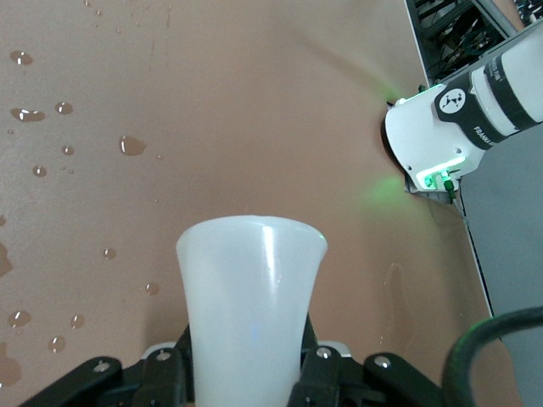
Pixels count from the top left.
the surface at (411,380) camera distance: 9.9 cm
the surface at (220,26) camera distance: 40.9 cm
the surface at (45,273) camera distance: 22.5 cm
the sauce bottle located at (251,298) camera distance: 12.2 cm
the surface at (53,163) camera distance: 24.9 cm
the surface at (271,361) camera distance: 11.8 cm
